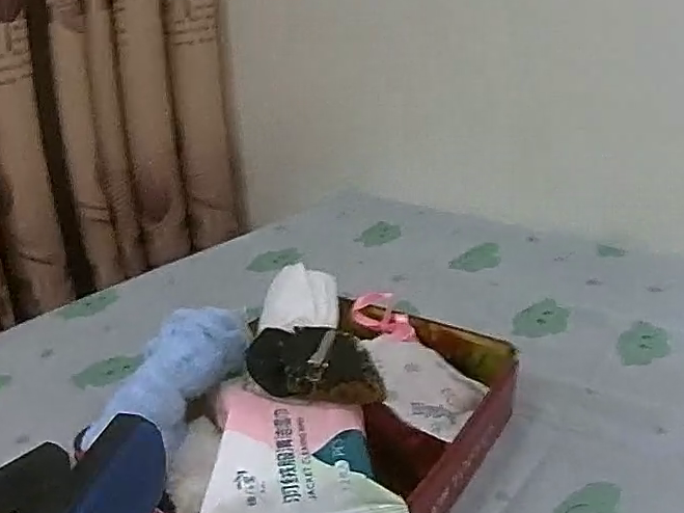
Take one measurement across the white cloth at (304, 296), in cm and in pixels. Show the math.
Physical span ≈ 4.9 cm
Endpoints: (265, 296), (338, 296)
Span in pixels = 338 - 265 = 73 px
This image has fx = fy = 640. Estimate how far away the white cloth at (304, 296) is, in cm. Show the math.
Distance from the camera = focal length · physical span / span in pixels = 640 · 4.9 / 73 = 43.0 cm
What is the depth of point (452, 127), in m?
0.753
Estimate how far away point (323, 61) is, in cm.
83.5
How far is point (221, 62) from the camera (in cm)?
94.9
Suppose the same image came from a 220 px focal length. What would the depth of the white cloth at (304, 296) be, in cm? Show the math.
Distance from the camera = focal length · physical span / span in pixels = 220 · 4.9 / 73 = 14.8 cm
